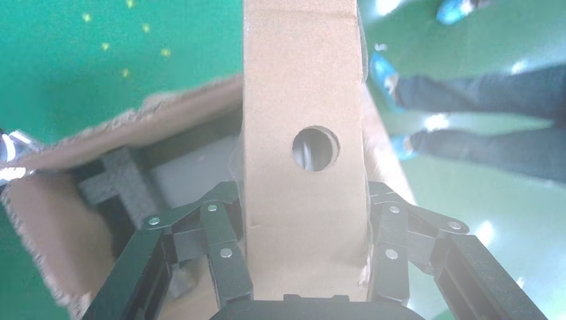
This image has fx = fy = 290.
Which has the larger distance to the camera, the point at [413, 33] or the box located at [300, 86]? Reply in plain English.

That's the point at [413, 33].

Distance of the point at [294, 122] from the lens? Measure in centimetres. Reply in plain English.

I'd say 11.4 cm.

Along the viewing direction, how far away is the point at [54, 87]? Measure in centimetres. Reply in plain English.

48.2 cm from the camera.

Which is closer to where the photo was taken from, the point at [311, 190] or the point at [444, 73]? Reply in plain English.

It's the point at [311, 190].

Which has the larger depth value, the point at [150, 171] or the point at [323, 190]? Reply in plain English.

The point at [150, 171] is further.

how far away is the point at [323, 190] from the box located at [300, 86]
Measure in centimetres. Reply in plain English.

Roughly 4.2 cm in a straight line.

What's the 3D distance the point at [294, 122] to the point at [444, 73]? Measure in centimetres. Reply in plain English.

They're about 121.9 cm apart.

